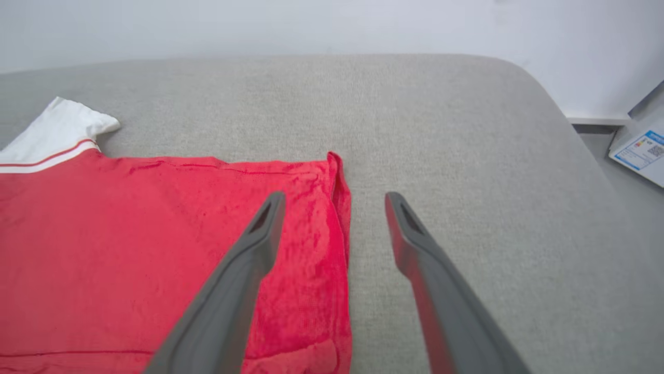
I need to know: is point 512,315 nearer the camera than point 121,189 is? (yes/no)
yes
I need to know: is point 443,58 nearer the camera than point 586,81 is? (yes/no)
yes
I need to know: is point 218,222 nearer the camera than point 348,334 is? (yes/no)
no
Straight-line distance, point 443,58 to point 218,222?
roughly 15.1 in
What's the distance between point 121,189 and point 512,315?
roughly 14.5 in
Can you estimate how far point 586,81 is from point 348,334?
roughly 32.9 in
